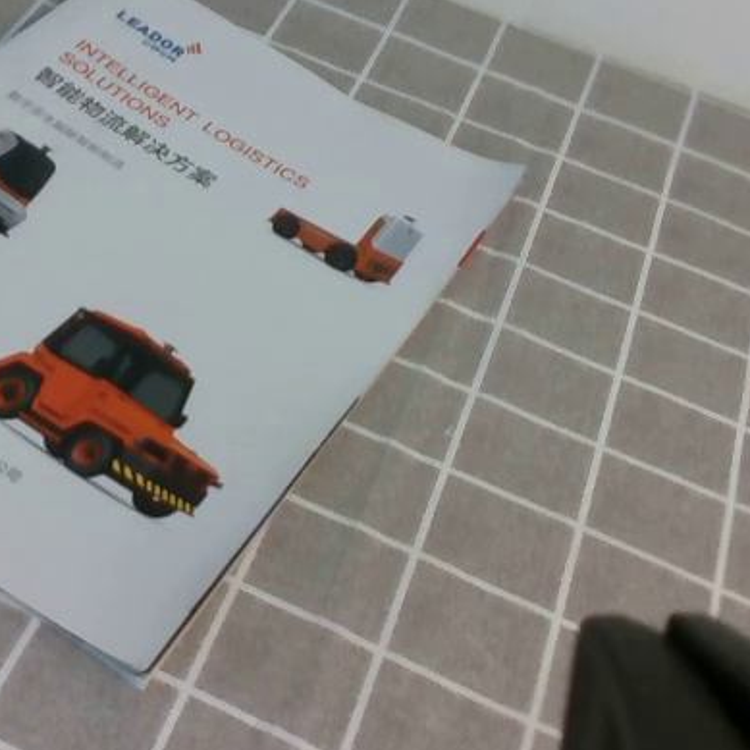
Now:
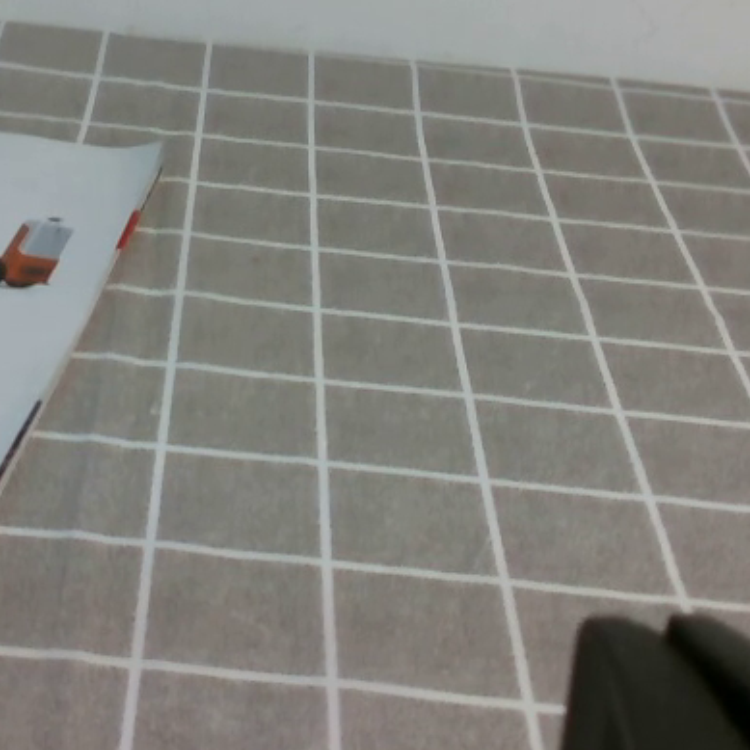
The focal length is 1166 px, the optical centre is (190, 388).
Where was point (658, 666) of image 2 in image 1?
on the gripper
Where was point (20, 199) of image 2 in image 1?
[383, 189]
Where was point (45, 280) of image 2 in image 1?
[387, 279]
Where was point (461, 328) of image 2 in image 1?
[746, 433]
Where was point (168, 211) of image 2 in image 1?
[511, 233]
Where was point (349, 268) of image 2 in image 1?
[661, 341]
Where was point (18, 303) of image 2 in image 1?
[360, 296]
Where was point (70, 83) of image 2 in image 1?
[456, 70]
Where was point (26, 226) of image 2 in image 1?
[383, 219]
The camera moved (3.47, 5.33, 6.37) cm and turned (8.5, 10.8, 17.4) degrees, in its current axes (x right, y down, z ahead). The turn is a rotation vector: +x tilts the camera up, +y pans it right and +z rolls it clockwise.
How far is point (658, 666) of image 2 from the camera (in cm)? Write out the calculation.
Match in image 1: it moves with the camera, so can't triangulate
Estimated depth: about 10.2 cm
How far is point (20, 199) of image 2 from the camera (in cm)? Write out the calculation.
Match in image 1: (383, 189)
Lens distortion: small
Without the rotation = (383, 189) rotated by (-8.5, -10.8, -17.4) degrees = (122, 348)
Shift in y = 348 - 199 = 149 px
Pixels from centre = 348 - 388 = -40 px
Depth = (focal length * move down - pixels from centre * move ahead) / shift = (1166 * 5.33 - (-40) * 6.37) / 149 = (6214.78 - (-254.8)) / 149 = 6469.58 / 149 = 43.4 cm
